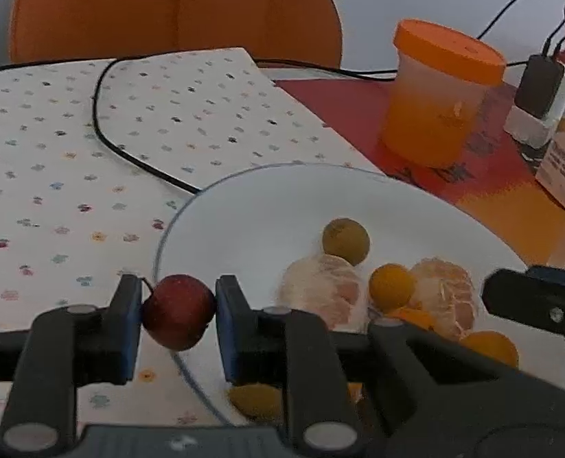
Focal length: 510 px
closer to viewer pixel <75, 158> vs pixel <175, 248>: pixel <175, 248>
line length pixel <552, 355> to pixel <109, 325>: 22 cm
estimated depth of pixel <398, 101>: 43 cm
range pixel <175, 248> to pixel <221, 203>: 5 cm
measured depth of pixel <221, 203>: 26 cm
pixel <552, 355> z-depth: 22 cm
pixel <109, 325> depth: 10 cm
